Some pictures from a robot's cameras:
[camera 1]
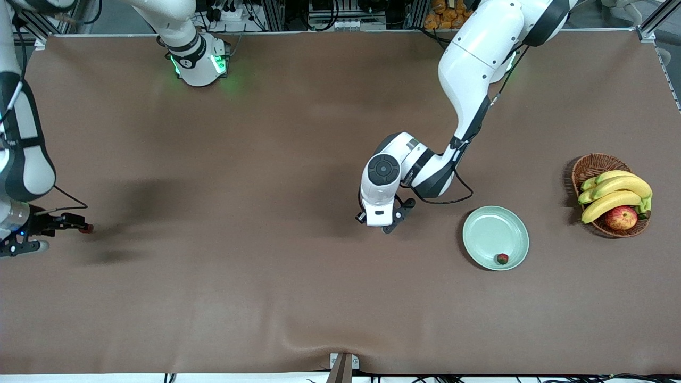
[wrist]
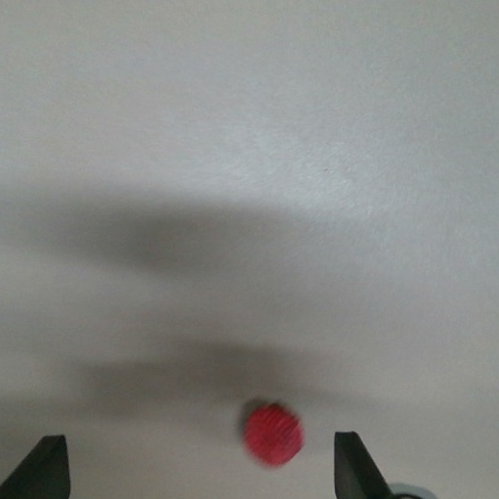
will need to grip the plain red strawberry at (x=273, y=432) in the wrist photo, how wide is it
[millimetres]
32 mm
